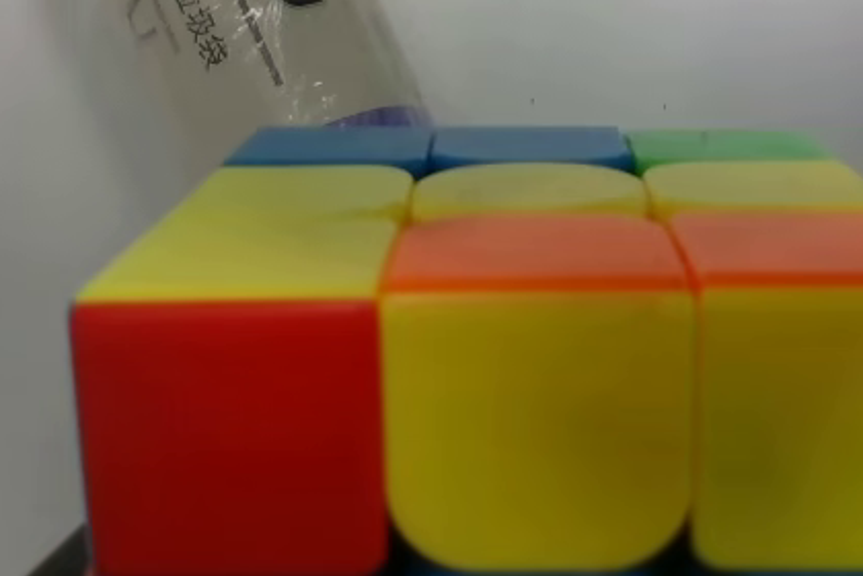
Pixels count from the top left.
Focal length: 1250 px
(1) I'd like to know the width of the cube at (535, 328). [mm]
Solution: Somewhere near 18 millimetres.
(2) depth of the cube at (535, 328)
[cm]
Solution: Depth: 7.2 centimetres.
